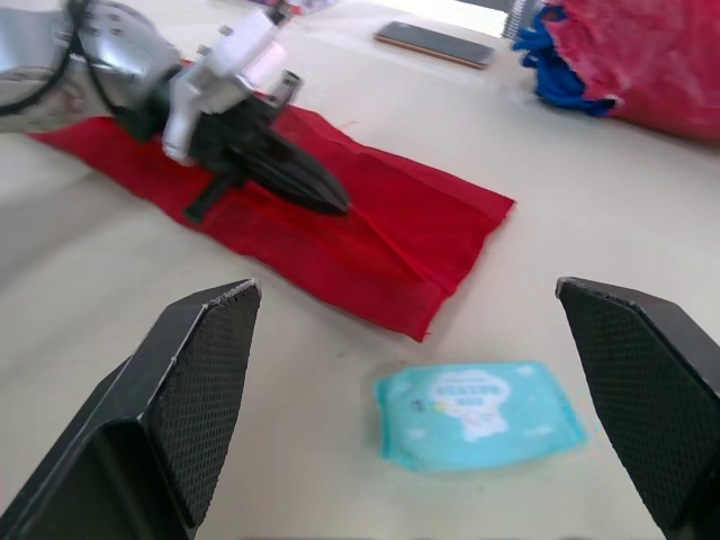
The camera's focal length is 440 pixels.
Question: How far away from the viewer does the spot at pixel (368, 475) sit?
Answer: around 0.200 m

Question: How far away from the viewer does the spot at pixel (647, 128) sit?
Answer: around 0.478 m

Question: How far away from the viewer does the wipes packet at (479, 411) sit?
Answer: around 0.208 m

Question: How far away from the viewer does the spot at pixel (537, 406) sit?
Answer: around 0.216 m

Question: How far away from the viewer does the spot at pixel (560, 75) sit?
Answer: around 0.463 m

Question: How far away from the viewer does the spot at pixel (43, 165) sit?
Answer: around 0.342 m

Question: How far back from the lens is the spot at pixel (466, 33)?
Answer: around 0.632 m

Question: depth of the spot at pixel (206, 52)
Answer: around 0.236 m

